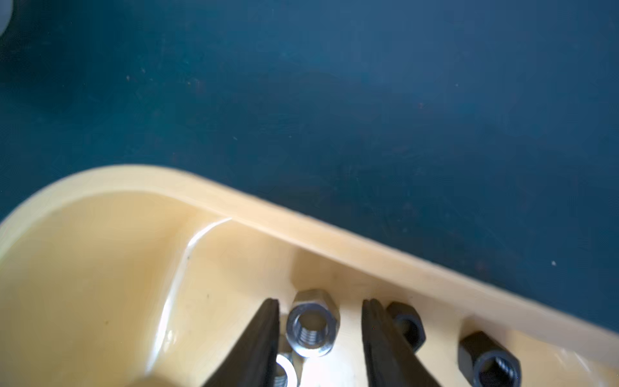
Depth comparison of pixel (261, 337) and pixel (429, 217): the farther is pixel (429, 217).
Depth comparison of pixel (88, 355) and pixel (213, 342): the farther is pixel (213, 342).
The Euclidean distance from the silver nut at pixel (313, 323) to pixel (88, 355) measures 9 cm.
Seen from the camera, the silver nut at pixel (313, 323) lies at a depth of 11 cm.
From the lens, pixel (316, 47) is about 12 cm away.
